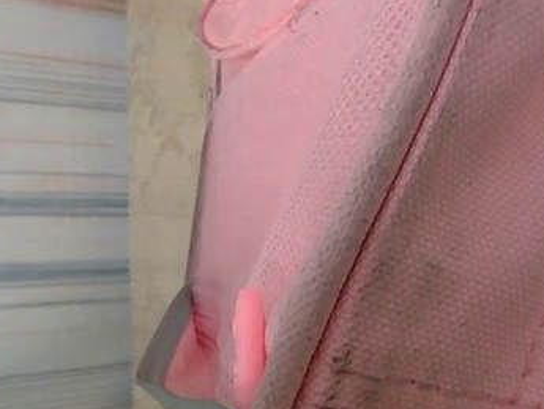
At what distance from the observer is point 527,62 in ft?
0.266

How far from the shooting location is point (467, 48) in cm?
7.5

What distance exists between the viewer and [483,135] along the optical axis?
79 mm

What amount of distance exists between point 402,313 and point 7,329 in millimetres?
626

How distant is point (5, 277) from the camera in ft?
2.038

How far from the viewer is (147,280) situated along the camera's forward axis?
1.922ft

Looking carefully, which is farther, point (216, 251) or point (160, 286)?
point (160, 286)

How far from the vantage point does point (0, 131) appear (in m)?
0.623

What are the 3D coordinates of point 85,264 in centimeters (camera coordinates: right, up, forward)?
(-20.1, -6.5, 66.3)

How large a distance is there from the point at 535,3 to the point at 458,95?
0.057 ft

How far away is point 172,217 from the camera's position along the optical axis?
53.0cm

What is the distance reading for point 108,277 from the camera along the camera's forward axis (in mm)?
675

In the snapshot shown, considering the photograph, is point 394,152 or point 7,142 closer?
point 394,152

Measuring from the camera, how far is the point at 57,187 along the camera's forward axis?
650mm

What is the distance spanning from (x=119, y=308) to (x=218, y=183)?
1.452ft

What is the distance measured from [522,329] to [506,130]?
0.027 m

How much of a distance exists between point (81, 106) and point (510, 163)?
0.634 m

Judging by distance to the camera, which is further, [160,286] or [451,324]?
[160,286]

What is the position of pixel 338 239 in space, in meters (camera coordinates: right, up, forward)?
(0.008, -0.004, 0.072)

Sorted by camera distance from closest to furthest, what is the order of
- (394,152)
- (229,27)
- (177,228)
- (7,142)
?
(394,152) → (229,27) → (177,228) → (7,142)

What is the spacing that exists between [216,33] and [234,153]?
65mm

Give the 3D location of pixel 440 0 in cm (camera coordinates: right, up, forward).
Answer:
(2.0, 2.4, 7.6)

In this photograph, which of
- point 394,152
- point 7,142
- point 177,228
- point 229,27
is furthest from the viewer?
point 7,142
